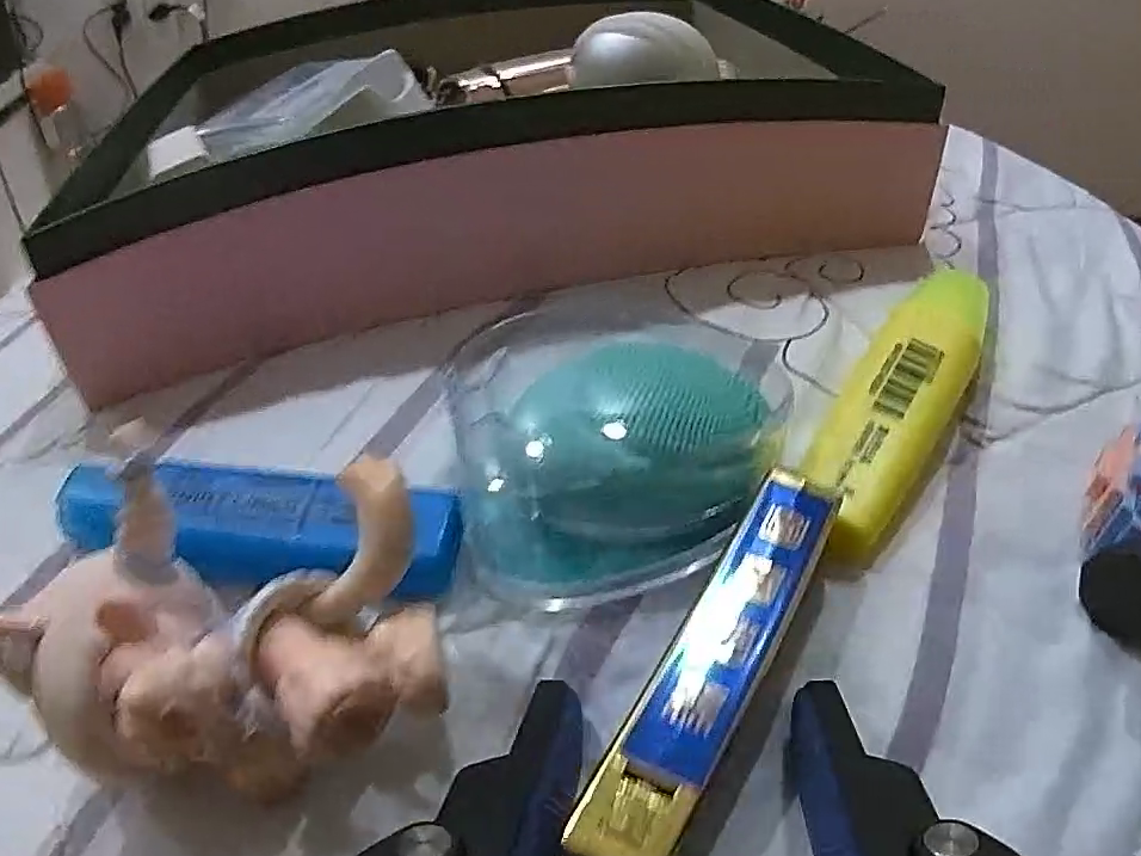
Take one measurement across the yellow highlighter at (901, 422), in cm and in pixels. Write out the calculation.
True size ~ 2.8 cm
Edge pixels: (839, 387), (946, 447)
Apparent size = sqrt((946 - 839)**2 + (447 - 387)**2) = 123 px
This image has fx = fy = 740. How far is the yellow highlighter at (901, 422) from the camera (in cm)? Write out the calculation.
Depth = focal length * true size / apparent size = 740 * 2.8 / 123 = 16.8 cm
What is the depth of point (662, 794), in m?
0.096
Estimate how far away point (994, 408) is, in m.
0.178
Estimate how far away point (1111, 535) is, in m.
0.133
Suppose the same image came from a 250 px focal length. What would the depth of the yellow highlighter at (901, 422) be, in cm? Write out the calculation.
Depth = focal length * true size / apparent size = 250 * 2.8 / 123 = 5.7 cm
